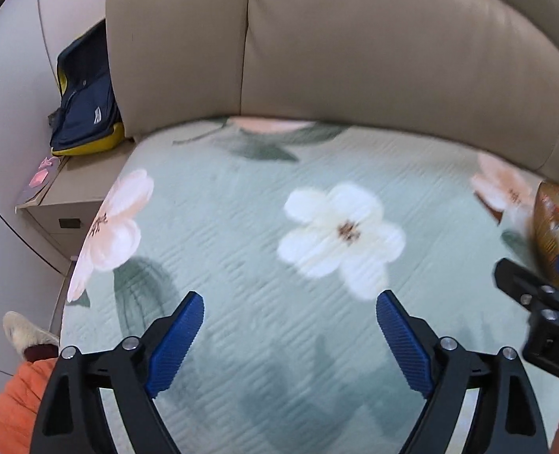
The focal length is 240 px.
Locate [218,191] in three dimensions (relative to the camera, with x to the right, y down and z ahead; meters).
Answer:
(-0.071, -0.042, 0.279)

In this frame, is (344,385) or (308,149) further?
(308,149)

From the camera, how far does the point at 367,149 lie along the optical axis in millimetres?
329

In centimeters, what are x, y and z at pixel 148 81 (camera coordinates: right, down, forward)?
(-20.9, -23.0, 29.4)

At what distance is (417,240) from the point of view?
0.24 metres

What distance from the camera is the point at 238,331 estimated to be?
18.9cm

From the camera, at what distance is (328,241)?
9.58 inches

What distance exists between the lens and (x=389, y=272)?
22.3 centimetres

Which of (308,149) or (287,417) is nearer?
(287,417)

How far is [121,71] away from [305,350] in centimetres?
46.2

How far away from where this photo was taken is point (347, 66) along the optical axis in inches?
10.78

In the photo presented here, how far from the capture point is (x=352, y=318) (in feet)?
0.65

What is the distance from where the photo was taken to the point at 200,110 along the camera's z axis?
34.8cm

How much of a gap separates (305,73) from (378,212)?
21.6 centimetres

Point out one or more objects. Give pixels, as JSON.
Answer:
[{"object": "orange sleeve", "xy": [12, 403]}, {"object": "beige nightstand", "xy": [63, 190]}, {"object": "tray", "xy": [546, 229]}]

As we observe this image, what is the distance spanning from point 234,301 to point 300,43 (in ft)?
1.06

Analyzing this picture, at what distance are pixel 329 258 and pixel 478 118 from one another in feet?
1.22

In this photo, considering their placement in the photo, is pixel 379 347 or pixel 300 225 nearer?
pixel 379 347
